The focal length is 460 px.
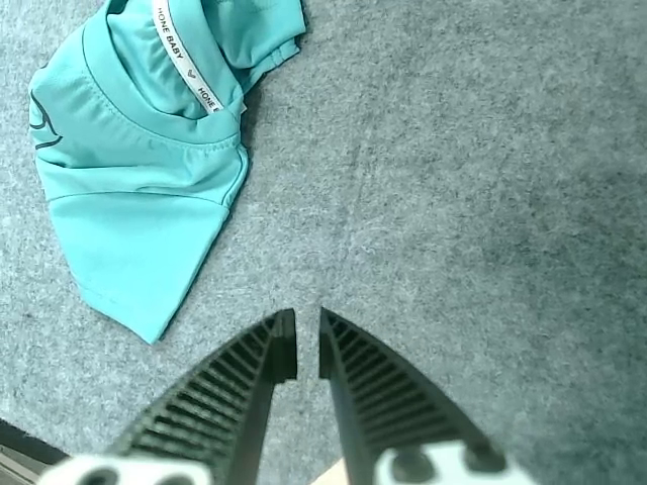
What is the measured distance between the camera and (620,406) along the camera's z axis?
0.709 ft

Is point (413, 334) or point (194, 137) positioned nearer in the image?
point (413, 334)

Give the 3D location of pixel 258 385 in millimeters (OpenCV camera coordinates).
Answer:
(-14, 32, 102)

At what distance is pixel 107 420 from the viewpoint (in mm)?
307

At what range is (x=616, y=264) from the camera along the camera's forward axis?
226 mm

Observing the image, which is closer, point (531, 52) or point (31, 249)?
point (531, 52)

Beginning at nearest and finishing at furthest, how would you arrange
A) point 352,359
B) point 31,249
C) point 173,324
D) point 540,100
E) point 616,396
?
point 352,359 → point 616,396 → point 540,100 → point 173,324 → point 31,249

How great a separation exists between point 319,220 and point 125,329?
0.509ft

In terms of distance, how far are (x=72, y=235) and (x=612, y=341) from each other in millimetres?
332

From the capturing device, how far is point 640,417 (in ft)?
0.699

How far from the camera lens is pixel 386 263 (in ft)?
0.856

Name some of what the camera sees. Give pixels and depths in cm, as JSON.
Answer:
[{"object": "teal shirt", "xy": [143, 172], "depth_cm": 30.1}]

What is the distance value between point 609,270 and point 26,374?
1.254 ft

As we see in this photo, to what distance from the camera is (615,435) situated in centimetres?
21.4

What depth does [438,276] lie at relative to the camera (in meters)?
0.251

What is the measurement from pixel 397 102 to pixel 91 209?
216 mm

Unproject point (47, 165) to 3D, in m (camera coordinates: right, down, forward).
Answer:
(-0.190, -0.054, 0.316)

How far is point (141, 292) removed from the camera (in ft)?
0.999
